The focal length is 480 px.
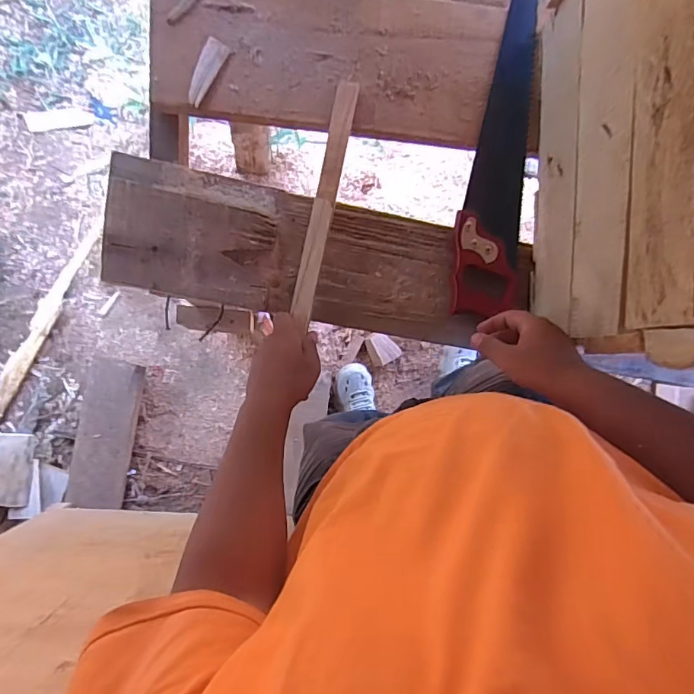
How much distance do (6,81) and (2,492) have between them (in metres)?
1.261

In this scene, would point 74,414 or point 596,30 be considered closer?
point 596,30

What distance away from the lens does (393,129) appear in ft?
2.199

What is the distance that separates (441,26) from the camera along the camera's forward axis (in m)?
0.676

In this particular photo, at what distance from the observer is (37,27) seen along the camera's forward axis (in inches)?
66.59

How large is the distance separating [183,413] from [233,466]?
0.898m

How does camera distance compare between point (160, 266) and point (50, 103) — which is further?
point (50, 103)

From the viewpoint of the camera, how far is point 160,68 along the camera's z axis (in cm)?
62.8

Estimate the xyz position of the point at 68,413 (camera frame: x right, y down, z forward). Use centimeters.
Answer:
(-72.9, 18.5, 124.2)

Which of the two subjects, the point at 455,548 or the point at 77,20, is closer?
the point at 455,548

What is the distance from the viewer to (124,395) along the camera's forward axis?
1.178 meters

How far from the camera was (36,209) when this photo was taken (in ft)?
4.751

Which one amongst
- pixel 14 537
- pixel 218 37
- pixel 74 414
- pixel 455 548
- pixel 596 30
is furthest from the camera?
pixel 74 414

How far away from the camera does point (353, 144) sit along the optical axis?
5.654 feet

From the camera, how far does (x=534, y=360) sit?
46.9cm

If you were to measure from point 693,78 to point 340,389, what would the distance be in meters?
0.963

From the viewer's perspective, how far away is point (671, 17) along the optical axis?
45.0 centimetres

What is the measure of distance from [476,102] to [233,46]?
0.316m

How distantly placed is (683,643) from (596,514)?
0.244 ft

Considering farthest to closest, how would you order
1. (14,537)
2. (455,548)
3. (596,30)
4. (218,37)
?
(14,537) > (218,37) > (596,30) > (455,548)

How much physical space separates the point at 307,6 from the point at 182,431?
38.74 inches

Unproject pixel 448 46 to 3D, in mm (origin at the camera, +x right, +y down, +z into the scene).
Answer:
(132, -382, 675)

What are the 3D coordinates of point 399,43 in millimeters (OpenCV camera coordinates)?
(67, -381, 669)
